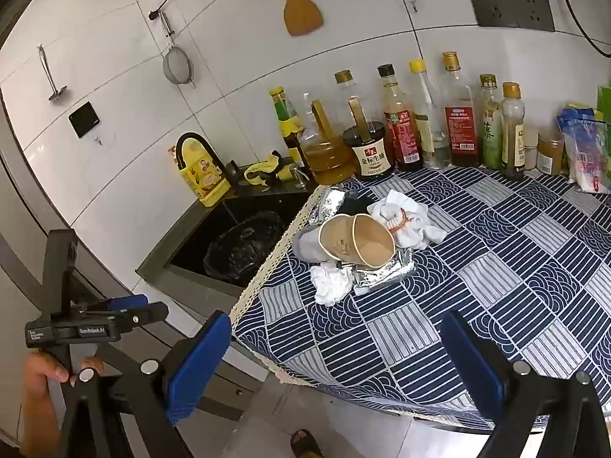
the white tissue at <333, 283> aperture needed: 0.055 metres.
